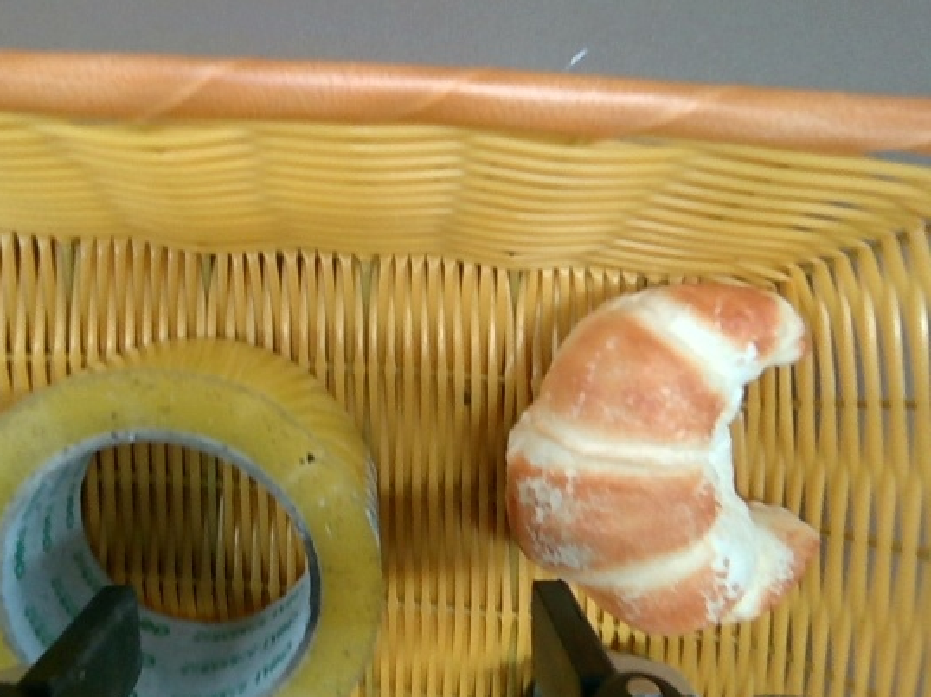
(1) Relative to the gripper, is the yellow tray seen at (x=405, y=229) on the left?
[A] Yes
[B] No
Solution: [B]
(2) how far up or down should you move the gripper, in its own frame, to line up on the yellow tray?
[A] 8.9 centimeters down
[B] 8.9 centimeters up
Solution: [B]
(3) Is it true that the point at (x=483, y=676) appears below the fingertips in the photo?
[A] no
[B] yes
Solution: [B]
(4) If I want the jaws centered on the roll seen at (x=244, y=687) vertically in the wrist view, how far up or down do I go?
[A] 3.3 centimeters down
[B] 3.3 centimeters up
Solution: [A]
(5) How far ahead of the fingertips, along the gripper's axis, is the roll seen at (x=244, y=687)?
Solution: 1.2 centimeters
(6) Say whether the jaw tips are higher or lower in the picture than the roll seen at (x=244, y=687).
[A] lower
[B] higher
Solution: [B]
